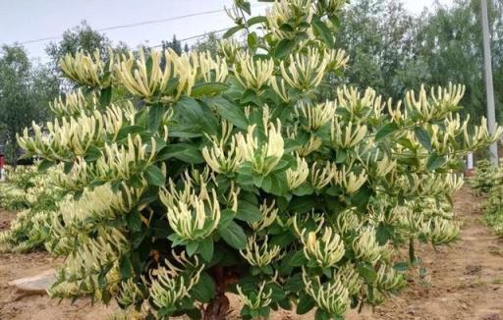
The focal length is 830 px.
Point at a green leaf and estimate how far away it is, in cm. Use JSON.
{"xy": [181, 153], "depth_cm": 146.5}
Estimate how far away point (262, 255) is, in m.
1.557
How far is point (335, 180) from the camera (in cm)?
159.8
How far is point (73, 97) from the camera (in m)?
1.650
